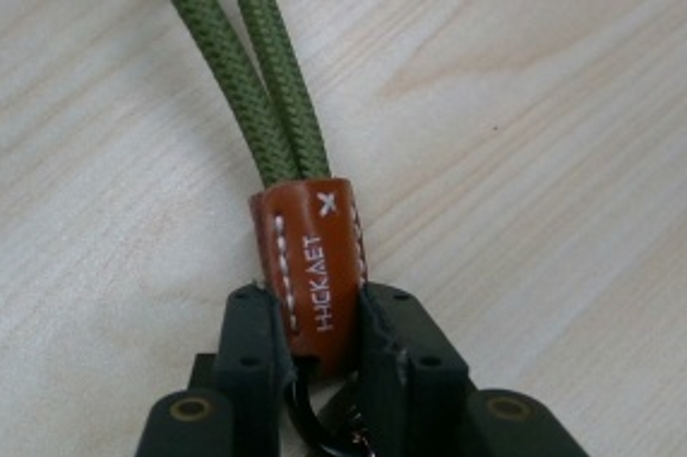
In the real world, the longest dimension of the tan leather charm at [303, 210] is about three centimetres.
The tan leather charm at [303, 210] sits eight centimetres from the camera.
